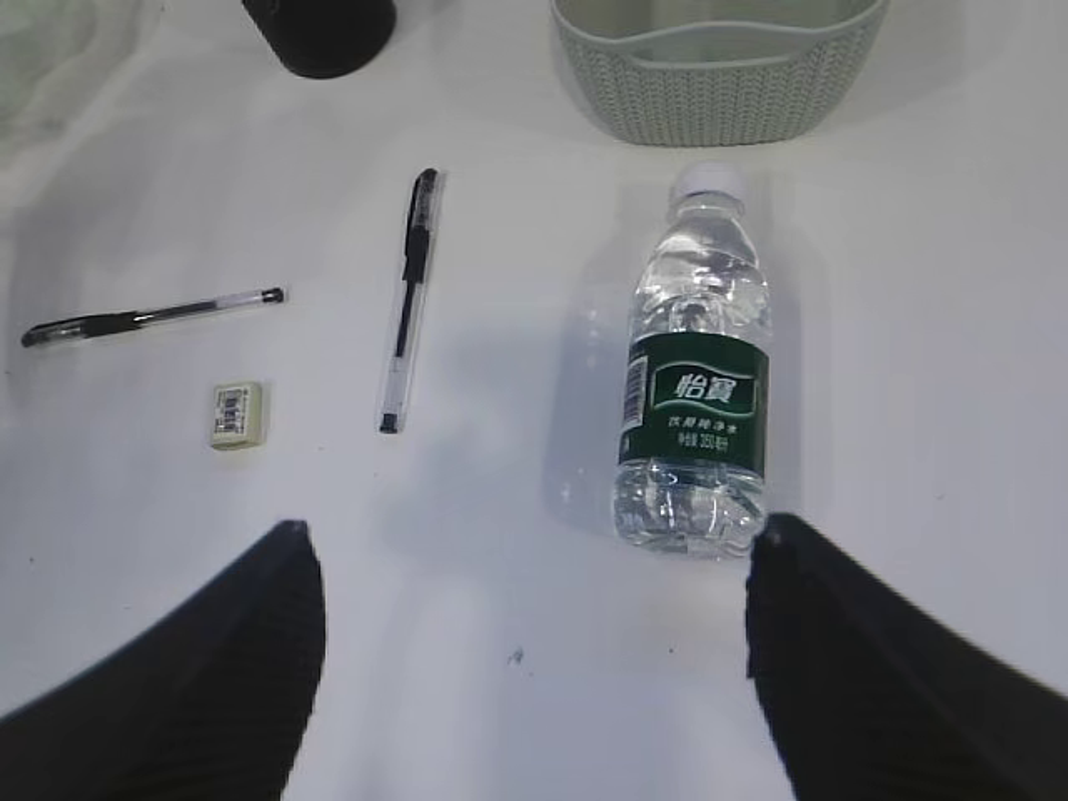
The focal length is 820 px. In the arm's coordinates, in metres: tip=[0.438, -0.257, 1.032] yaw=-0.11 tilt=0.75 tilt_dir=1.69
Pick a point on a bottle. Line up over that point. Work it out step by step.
Bottle: at (700, 392)
Spot straight below the gripper: (636, 590)
Error right in the image ≈ 0.032 m
Error up in the image ≈ 0.073 m
Image right, in the arm's axes = (cos(yaw), sin(yaw)) = (cos(-0.11), sin(-0.11)) = (0.994, -0.110)
Image up, in the arm's axes = (-sin(yaw), cos(yaw)) = (0.110, 0.994)
Move = error right × image right + error up × image up = 0.032 × (0.994, -0.110) + 0.073 × (0.110, 0.994) = (0.040, 0.069) m
New position = tip + move = (0.438, -0.257) + (0.040, 0.069) = (0.478, -0.188) m
Distance to move = √(0.040² + 0.069²) = 0.080 m
Lined up already (within 0.02 m)? 0.080 ≥ 0.02, so no
